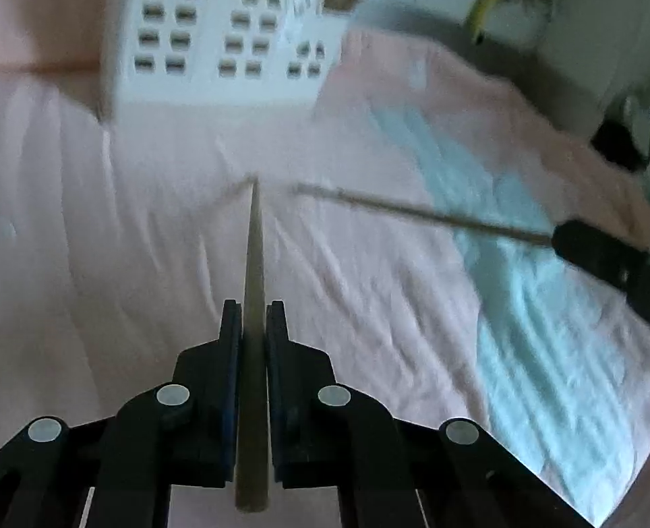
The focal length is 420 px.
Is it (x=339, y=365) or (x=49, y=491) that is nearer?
(x=49, y=491)

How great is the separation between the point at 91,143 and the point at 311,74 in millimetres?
190

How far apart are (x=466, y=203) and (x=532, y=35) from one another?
45.4 centimetres

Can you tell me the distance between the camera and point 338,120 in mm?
392

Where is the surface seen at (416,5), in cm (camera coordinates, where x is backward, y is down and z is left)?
(-45.3, -32.5, -13.2)

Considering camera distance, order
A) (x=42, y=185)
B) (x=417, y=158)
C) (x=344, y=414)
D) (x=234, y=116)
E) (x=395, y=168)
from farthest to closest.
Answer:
(x=417, y=158)
(x=395, y=168)
(x=234, y=116)
(x=42, y=185)
(x=344, y=414)

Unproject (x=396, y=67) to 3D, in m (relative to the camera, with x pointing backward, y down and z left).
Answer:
(-0.472, -0.239, -0.097)

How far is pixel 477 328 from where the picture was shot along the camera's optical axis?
0.888 feet

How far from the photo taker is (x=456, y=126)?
50.0cm

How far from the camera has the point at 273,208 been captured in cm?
27.0

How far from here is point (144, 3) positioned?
0.20 metres

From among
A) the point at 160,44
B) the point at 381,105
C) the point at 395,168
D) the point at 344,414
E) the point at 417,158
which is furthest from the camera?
the point at 381,105

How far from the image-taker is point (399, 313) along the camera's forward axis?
0.824 ft

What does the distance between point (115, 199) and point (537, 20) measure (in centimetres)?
71.2

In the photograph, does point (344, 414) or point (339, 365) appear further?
point (339, 365)

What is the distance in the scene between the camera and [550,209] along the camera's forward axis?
0.45 meters

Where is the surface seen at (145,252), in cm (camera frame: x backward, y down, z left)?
(-20.7, -0.5, 9.5)

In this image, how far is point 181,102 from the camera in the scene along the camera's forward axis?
0.28 m

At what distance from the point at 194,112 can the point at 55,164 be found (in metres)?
0.11

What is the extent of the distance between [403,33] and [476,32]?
0.14 meters

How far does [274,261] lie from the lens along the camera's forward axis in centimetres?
24.0

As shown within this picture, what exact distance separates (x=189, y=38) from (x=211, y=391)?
24.4cm

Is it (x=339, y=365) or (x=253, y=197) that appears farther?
(x=253, y=197)
